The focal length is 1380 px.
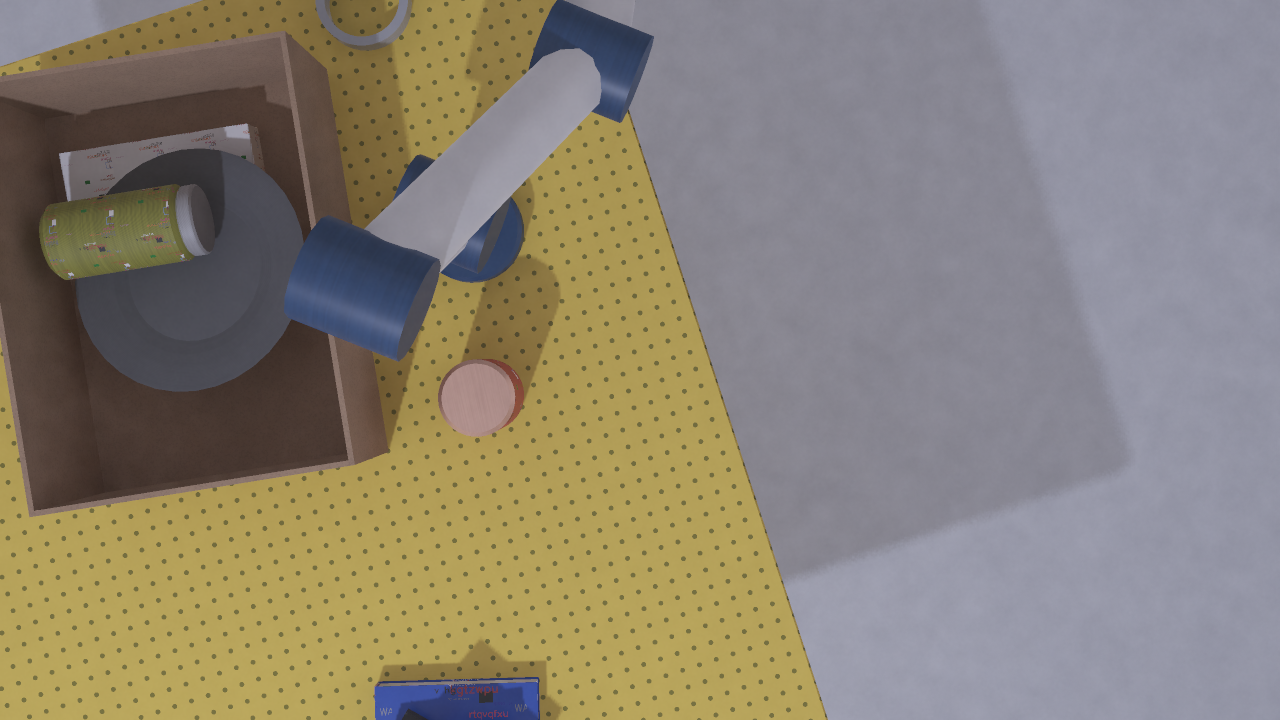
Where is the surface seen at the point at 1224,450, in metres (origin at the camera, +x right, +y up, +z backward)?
(1.004, -0.156, -2.375)

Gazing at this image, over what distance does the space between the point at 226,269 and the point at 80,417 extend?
216mm

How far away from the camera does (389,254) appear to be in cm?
99.1

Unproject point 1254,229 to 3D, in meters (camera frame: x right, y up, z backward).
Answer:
(1.055, 0.224, -2.374)

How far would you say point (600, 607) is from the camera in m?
1.428

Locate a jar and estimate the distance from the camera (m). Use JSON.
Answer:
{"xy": [126, 231], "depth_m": 1.302}

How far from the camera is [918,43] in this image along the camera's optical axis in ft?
7.782

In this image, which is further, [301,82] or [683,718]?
[683,718]

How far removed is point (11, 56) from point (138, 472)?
50.05 inches

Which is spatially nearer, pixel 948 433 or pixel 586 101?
pixel 586 101

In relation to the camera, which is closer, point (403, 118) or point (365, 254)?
point (365, 254)

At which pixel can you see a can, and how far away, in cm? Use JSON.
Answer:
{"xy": [480, 396], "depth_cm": 131.7}

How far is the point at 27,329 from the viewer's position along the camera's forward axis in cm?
130.4

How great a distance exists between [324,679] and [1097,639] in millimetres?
1469

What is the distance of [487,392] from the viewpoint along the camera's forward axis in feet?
4.322

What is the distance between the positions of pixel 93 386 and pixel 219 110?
313mm

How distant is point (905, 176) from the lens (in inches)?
93.42

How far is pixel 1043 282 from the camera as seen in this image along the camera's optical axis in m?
2.374

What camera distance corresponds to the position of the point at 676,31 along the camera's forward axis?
7.781 feet
